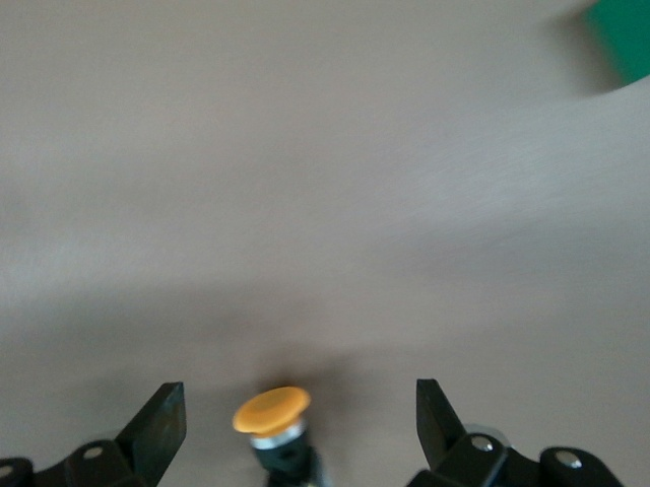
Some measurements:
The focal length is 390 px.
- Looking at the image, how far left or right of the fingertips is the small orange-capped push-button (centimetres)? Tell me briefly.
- 1.8 cm left, more or less.
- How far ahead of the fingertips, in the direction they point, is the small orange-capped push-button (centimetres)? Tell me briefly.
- 3.4 cm from the fingertips.
